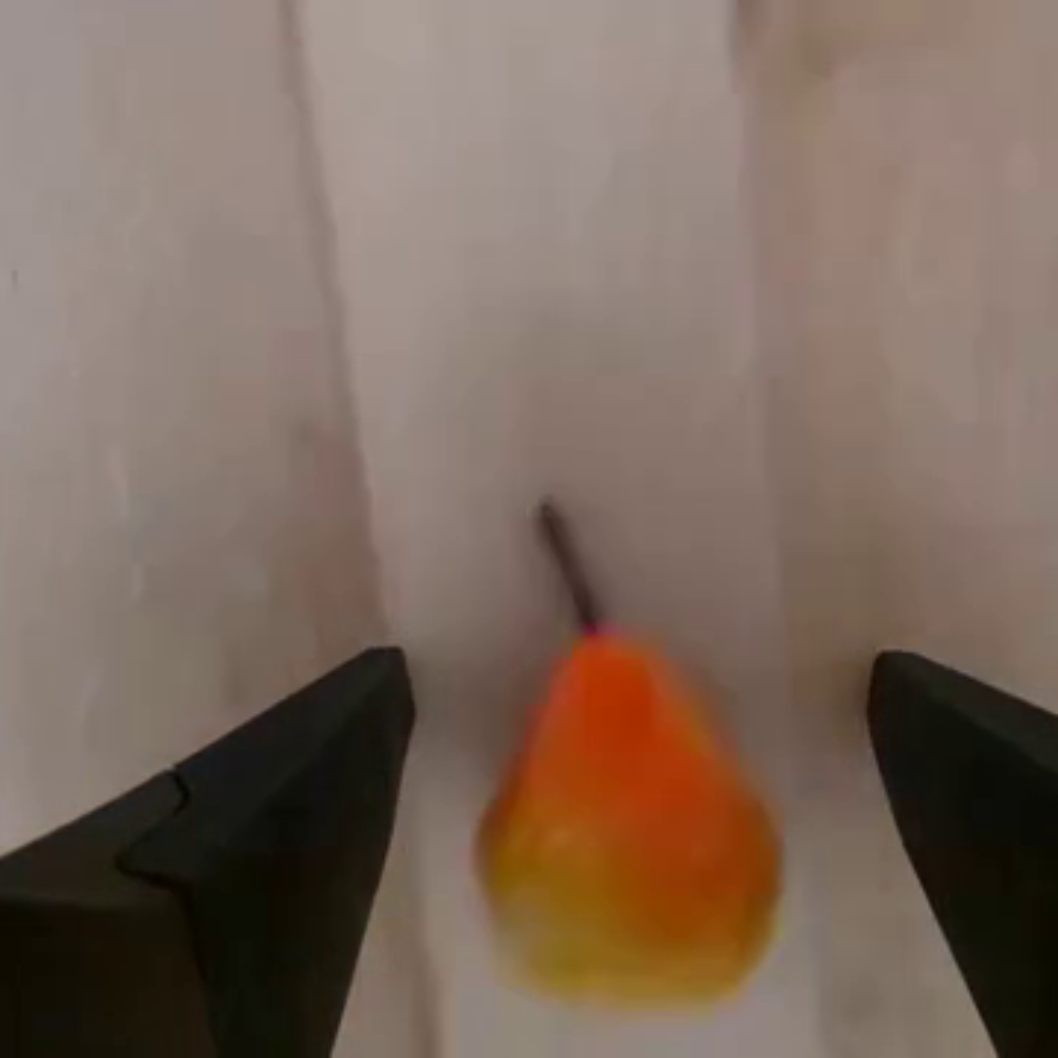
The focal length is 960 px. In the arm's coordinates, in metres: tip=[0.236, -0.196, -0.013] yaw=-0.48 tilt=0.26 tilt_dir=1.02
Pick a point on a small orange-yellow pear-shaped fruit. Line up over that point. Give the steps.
Small orange-yellow pear-shaped fruit: at (624, 839)
Where the gripper would land: (645, 705)
Gap right in the image ≈ -0.004 m
Gap up in the image ≈ -0.009 m
Image right, in the arm's axes = (cos(yaw), sin(yaw)) = (cos(-0.48), sin(-0.48)) = (0.887, -0.462)
Image up, in the arm's axes = (-sin(yaw), cos(yaw)) = (0.462, 0.887)
Move = gap right × image right + gap up × image up = -0.004 × (0.887, -0.462) + (-0.009) × (0.462, 0.887) = (-0.008, -0.006) m
Target = tip + move = (0.236, -0.196) + (-0.008, -0.006) = (0.228, -0.202) m
Length of the move = √((-0.008)² + (-0.006)²) = 0.010 m
Lined up to begin with (within 0.02 m)? 0.010 < 0.02, so yes
